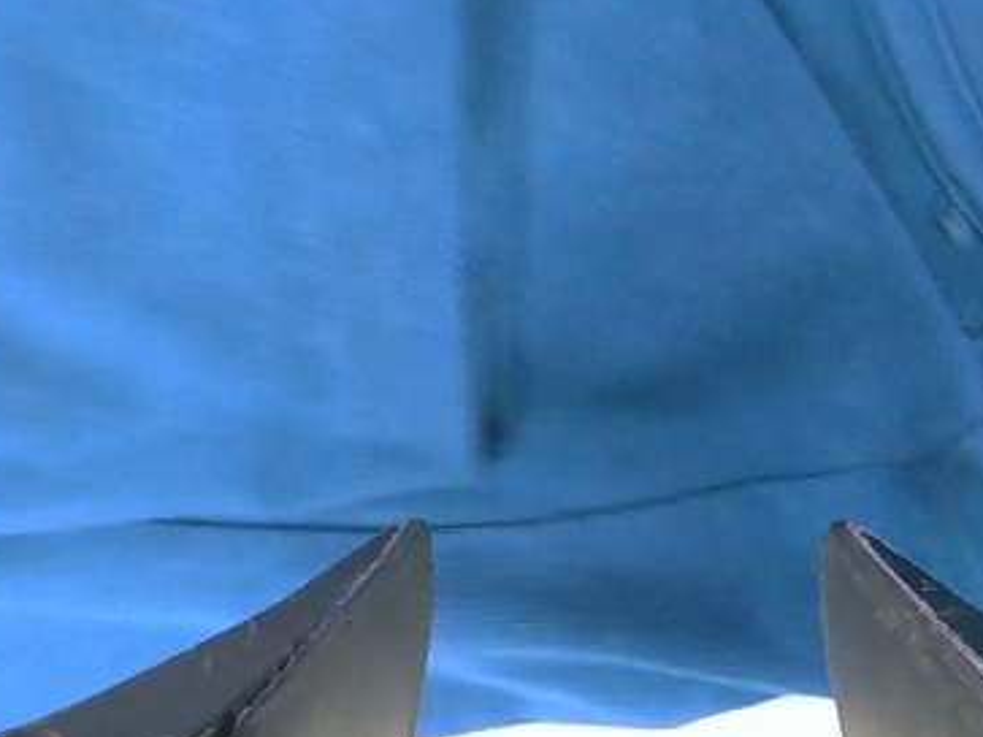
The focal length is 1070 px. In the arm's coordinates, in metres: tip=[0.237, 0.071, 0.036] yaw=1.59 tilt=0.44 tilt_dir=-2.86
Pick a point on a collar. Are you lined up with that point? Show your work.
Collar: at (626, 624)
Spot straight below the gripper: (649, 447)
Offset right in the picture ≈ -0.004 m
Offset up in the picture ≈ -0.035 m
Picture right, in the arm's axes = (cos(yaw), sin(yaw)) = (cos(1.59), sin(1.59)) = (-0.019, 1.000)
Picture up, in the arm's axes = (-sin(yaw), cos(yaw)) = (-1.000, -0.019)
Move = offset right × picture right + offset up × picture up = -0.004 × (-0.019, 1.000) + (-0.035) × (-1.000, -0.019) = (0.035, -0.003) m
Goal = tip + move = (0.237, 0.071) + (0.035, -0.003) = (0.272, 0.068) m
Length of the move = √(0.035² + (-0.003)²) = 0.035 m
Lined up (within 0.02 m)? 0.035 ≥ 0.02, so no
